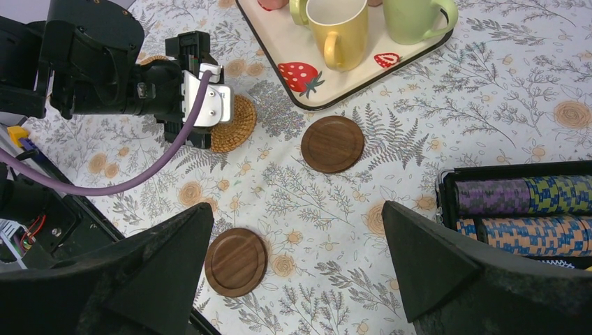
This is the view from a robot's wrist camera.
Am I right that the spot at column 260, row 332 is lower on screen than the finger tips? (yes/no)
yes

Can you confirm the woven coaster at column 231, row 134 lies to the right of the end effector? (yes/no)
no

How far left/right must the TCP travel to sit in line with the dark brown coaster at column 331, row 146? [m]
right by 0.047 metres

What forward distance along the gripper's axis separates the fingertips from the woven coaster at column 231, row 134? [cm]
27.2 centimetres

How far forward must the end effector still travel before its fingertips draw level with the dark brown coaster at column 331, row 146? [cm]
22.0 centimetres

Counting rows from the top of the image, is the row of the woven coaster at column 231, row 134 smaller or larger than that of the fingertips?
smaller

